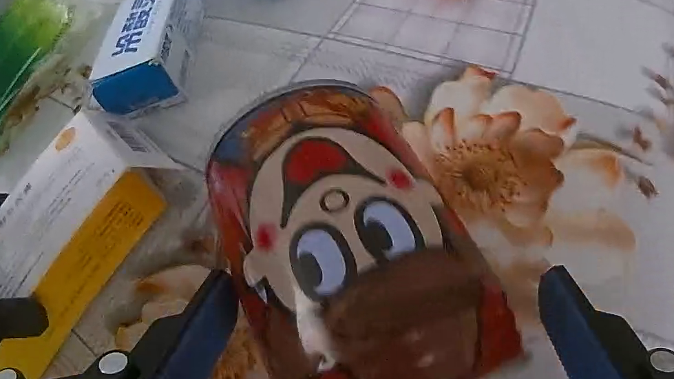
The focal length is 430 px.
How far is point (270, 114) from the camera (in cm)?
10.6
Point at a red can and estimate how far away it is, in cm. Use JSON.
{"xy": [377, 313], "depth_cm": 8.1}
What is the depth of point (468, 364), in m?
0.079
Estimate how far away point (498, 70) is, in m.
0.192
